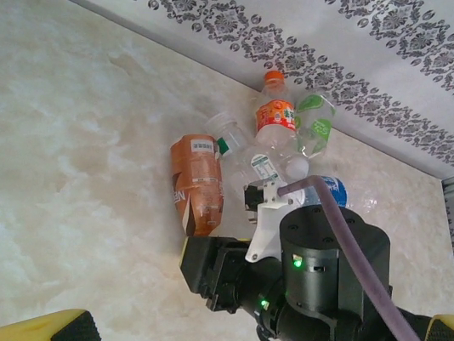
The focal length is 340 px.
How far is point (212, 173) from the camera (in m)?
0.379
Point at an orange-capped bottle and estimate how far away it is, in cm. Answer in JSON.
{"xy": [275, 110], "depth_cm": 47.3}
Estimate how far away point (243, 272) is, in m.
0.305
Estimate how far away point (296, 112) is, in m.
0.530
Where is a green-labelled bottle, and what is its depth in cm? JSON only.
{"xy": [314, 119], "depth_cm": 51.1}
